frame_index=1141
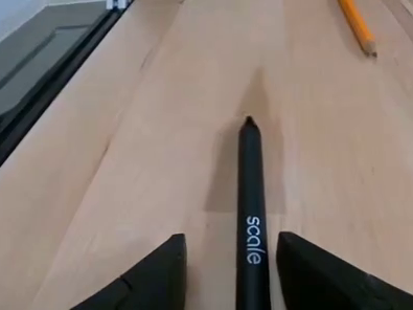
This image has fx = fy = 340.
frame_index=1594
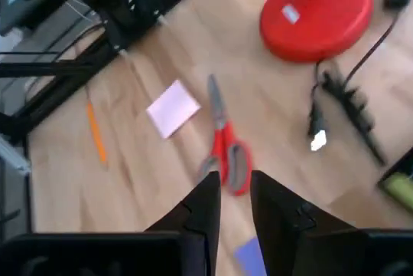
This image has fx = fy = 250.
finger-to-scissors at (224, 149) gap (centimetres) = 23.1
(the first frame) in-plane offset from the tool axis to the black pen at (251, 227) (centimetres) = 0.4 to the right; 0.8 up
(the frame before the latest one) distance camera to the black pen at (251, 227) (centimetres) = 10.5
